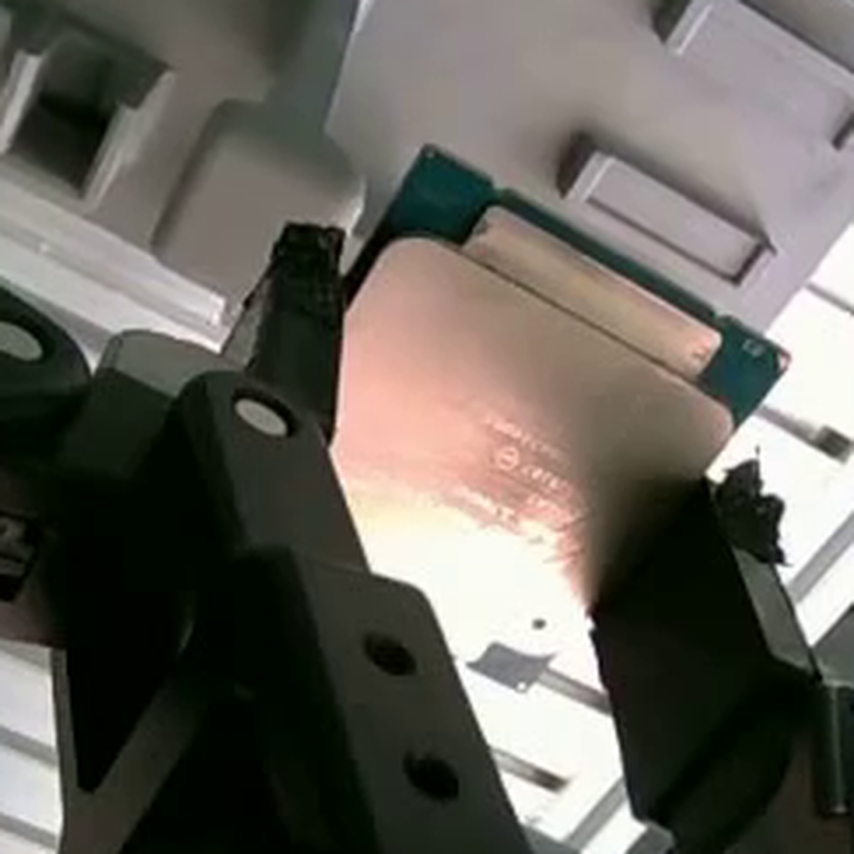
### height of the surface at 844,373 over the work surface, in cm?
Its height is 0 cm.

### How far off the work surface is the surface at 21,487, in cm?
It's 28 cm up.

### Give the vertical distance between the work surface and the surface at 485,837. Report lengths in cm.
Its height is 32 cm.

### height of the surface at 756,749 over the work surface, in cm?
Its height is 27 cm.

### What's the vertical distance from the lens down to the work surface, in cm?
The camera is at 37 cm.

